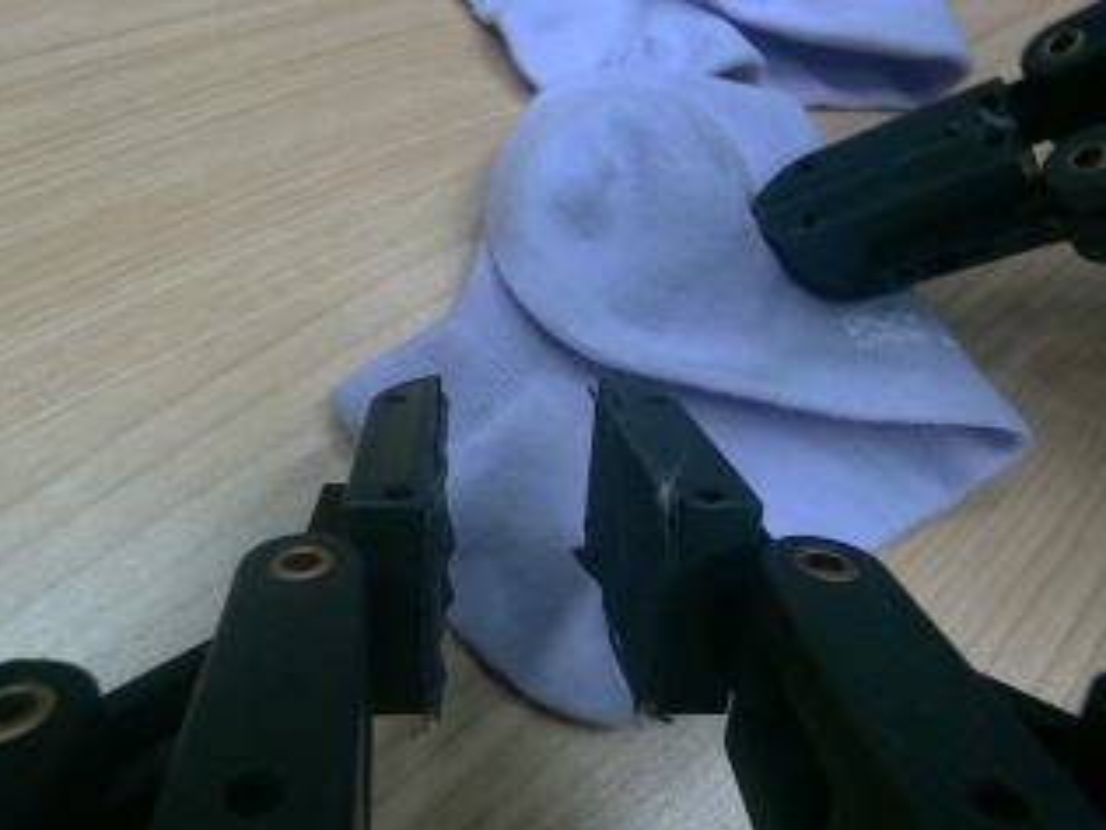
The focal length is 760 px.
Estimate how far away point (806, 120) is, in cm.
15.2
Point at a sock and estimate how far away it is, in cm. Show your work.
Pixel: (852, 54)
Edge pixels: (512, 54), (967, 54)
Apparent size = 967 - 512 = 455 px
True size ≈ 10.5 cm
Distance from the camera = focal length × true size / apparent size = 760 × 10.5 / 455 = 17.5 cm
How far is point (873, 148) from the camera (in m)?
0.121
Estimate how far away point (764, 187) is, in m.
0.135
